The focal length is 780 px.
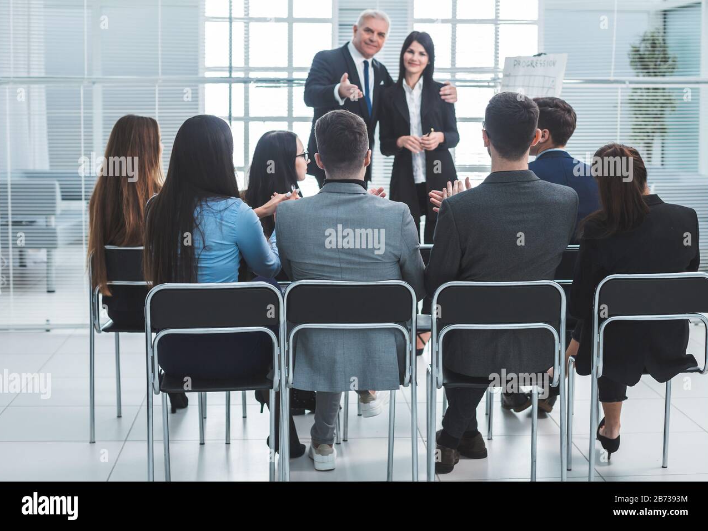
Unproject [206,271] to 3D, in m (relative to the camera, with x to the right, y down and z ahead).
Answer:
(-0.48, 0.02, 2.56)

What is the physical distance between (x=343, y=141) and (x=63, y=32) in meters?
3.09

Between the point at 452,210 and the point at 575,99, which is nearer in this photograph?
the point at 452,210

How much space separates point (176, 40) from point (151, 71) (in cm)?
25

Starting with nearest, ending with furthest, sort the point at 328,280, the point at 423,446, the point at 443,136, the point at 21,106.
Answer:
the point at 328,280, the point at 423,446, the point at 443,136, the point at 21,106

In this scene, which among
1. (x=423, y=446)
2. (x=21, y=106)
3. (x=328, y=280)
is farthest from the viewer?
(x=21, y=106)

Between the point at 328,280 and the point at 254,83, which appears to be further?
the point at 254,83

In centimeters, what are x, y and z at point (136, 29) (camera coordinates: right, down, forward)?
(-135, -146, 485)

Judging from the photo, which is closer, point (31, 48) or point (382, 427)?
point (382, 427)

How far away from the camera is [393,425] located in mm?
2666

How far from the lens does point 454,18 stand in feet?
16.3

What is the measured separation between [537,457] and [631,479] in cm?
36

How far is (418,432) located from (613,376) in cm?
91

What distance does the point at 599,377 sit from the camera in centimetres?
290

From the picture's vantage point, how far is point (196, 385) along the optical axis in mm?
2450

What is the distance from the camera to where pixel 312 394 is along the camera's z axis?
3445 mm

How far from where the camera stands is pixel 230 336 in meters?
2.48

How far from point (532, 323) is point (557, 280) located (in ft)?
1.95

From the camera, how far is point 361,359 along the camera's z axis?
247 cm

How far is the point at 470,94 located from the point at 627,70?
1020mm

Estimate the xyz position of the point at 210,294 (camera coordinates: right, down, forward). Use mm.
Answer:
(-416, 83, 2266)

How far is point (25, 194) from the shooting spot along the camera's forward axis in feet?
16.1

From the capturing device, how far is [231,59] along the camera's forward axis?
4962 mm
